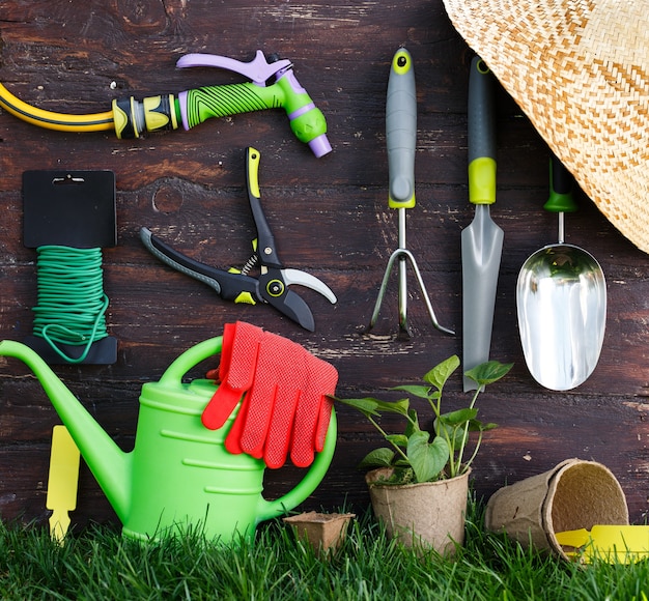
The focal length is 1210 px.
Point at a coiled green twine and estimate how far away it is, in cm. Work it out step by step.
Location: (69, 298)
Opposite edges: (67, 247), (73, 362)
Size in pixels = √((73 - 67)² + (362 - 247)²) = 115 px
True size ≈ 11.6 cm
Depth = focal length × true size / size in pixels = 1210 × 11.6 / 115 = 122.1 cm
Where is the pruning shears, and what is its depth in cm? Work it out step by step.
Location: (260, 257)
Opposite edges: (142, 228), (333, 303)
Size in pixels = √((333 - 142)² + (303 - 228)²) = 205 px
True size ≈ 20.7 cm
Depth = focal length × true size / size in pixels = 1210 × 20.7 / 205 = 122.2 cm
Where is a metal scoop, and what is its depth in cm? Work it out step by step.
Location: (562, 303)
Opposite edges: (558, 160), (562, 390)
Size in pixels = √((562 - 558)² + (390 - 160)²) = 230 px
True size ≈ 23.0 cm
Depth = focal length × true size / size in pixels = 1210 × 23.0 / 230 = 121.0 cm
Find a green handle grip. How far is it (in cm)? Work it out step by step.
Location: (400, 131)
Opposite edges: (400, 48), (400, 207)
Size in pixels = 207 - 48 = 159 px
True size ≈ 15.6 cm
Depth = focal length × true size / size in pixels = 1210 × 15.6 / 159 = 118.7 cm
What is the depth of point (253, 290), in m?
1.219
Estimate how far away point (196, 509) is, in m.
1.112
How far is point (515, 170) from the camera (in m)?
1.230
